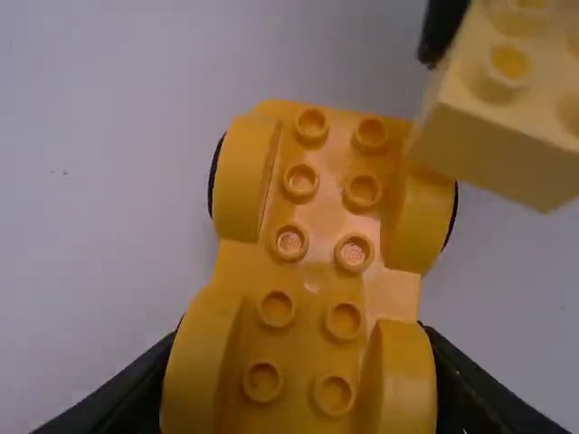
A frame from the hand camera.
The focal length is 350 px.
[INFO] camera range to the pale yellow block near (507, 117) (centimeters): 6.0
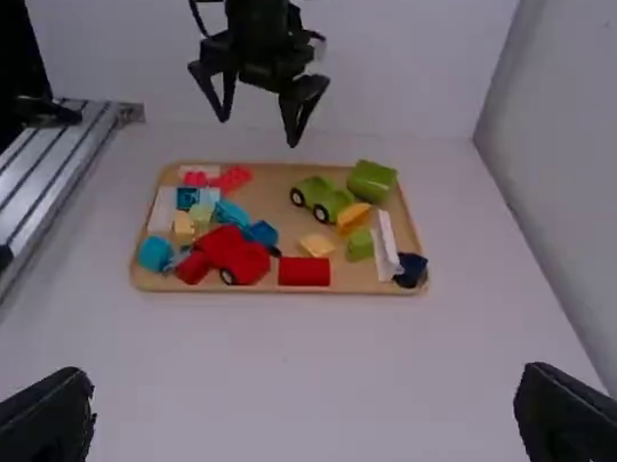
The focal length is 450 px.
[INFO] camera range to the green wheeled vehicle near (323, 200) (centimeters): 65.1
